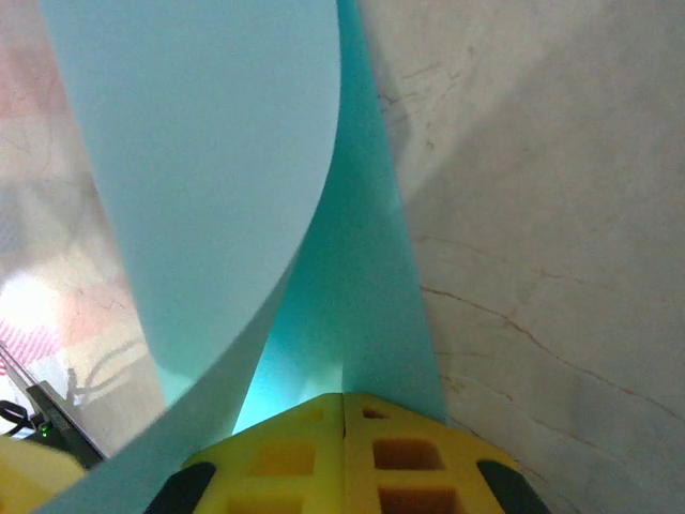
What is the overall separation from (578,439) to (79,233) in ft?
0.62

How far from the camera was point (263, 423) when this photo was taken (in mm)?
76

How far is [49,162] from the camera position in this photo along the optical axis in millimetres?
170

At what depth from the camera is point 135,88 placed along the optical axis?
0.335ft

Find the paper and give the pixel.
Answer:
(214, 161)

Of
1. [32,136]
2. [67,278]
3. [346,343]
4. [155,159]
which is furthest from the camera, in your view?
[67,278]

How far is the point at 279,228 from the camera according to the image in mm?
83

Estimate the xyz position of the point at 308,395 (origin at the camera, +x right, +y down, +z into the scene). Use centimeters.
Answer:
(-0.7, 3.2, 9.7)

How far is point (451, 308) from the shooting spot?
67 millimetres

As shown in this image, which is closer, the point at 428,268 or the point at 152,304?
the point at 428,268

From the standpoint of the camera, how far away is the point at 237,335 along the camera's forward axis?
10.8cm

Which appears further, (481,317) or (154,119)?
(154,119)

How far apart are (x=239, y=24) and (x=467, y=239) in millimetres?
53

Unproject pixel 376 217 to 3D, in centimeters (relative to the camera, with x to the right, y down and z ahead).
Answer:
(0.6, -0.7, 6.8)

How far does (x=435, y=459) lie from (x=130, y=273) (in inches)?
4.97

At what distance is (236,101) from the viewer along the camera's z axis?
0.259 feet

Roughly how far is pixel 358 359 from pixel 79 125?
122mm

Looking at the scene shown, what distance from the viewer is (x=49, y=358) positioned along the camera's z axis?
0.33 metres
